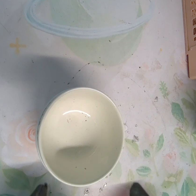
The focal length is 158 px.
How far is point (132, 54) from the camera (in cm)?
32.6
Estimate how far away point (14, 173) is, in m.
0.240
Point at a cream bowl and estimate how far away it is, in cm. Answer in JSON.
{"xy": [80, 135], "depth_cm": 26.2}
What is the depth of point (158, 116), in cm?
33.9
